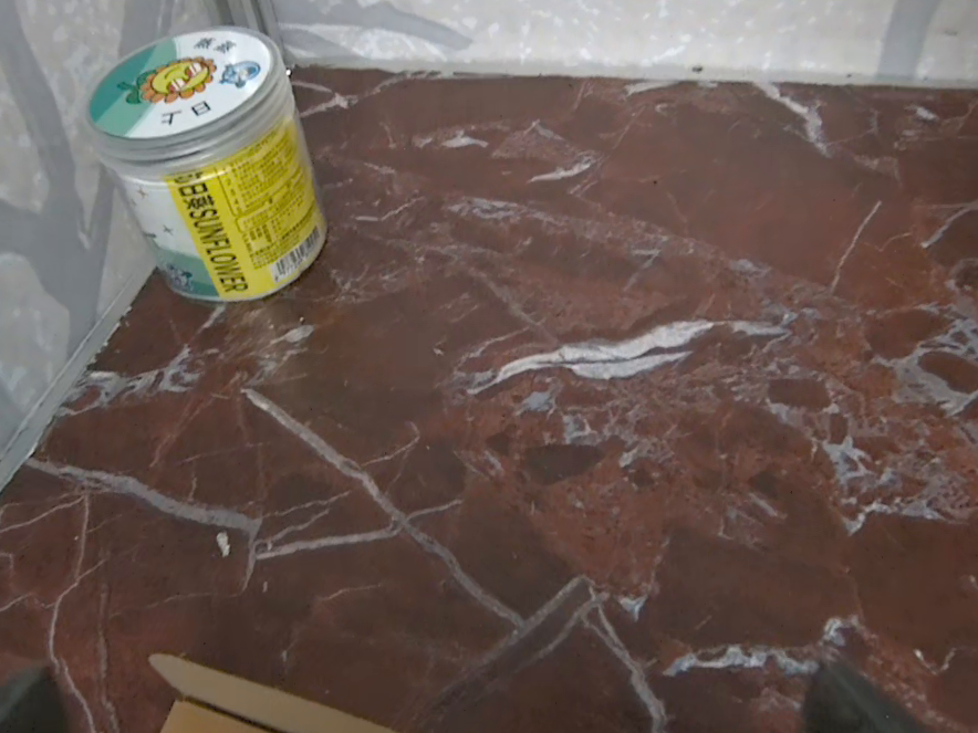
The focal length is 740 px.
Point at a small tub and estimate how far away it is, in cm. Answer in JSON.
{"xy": [198, 132], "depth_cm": 28.1}
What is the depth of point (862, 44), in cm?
41.1
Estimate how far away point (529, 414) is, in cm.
27.8
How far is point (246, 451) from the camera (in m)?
0.28
